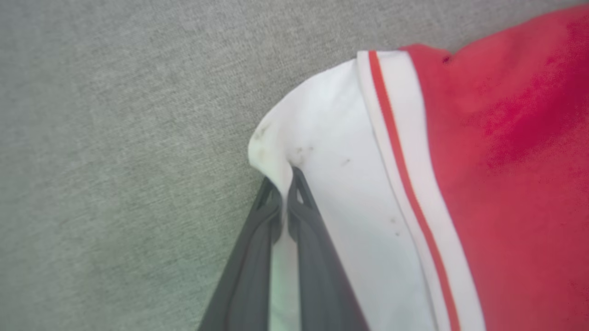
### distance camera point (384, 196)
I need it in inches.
3.8 in

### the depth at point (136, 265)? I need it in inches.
3.9 in

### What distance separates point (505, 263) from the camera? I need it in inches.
3.7 in

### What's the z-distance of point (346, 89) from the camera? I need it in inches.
3.9 in

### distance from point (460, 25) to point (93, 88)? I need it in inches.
6.9 in

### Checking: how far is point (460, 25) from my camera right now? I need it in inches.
4.0 in

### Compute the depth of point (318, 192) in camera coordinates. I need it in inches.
3.8 in

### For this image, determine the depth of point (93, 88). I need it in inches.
4.0 in

